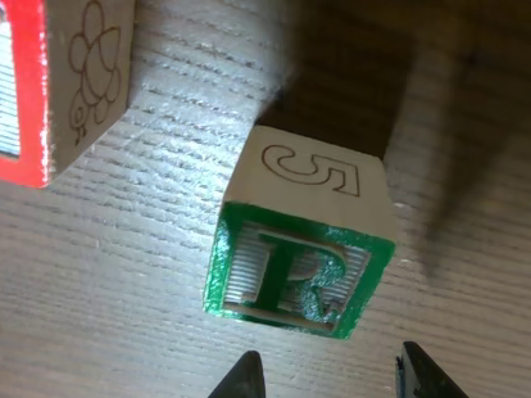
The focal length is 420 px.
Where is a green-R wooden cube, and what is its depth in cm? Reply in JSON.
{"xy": [305, 229], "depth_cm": 6.8}
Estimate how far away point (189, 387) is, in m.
0.15
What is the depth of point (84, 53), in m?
0.06
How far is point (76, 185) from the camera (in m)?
0.10
